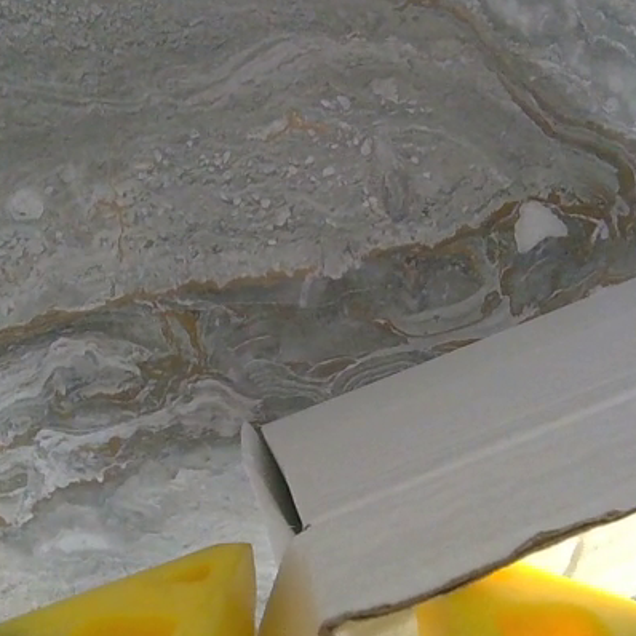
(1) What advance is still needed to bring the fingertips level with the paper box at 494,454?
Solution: 2.4 cm
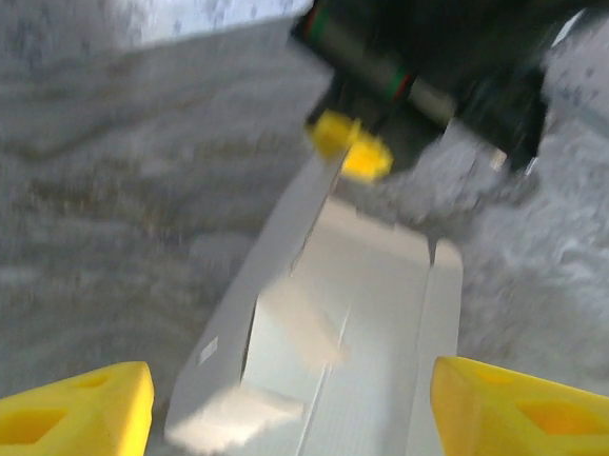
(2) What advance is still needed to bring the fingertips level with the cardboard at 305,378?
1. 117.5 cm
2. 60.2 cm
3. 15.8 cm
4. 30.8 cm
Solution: 3
